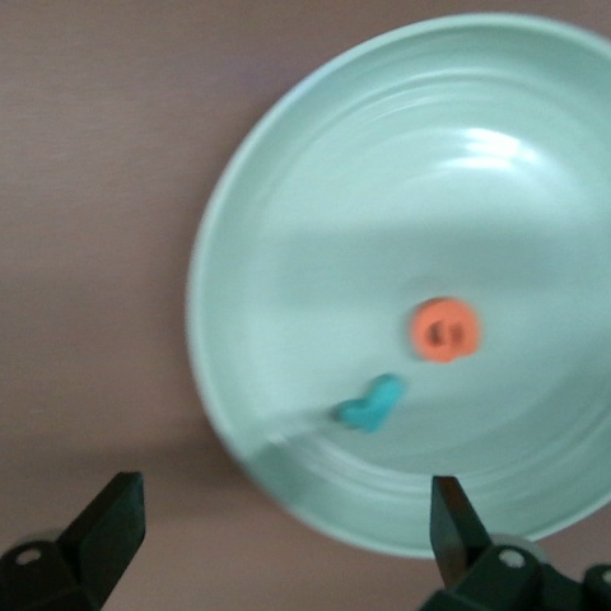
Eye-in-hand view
Prompt: gripper pushed 7 cm where it points... still short of the green plate at x=494, y=162? Format: JSON
Response: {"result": false}

Prompt: Compute the x-y correction (end-effector frame, no approach) needed to point the gripper at the green plate at x=494, y=162. Use centimetres. Format: JSON Positive means left and up.
Response: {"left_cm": -7.5, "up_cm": 11.1}

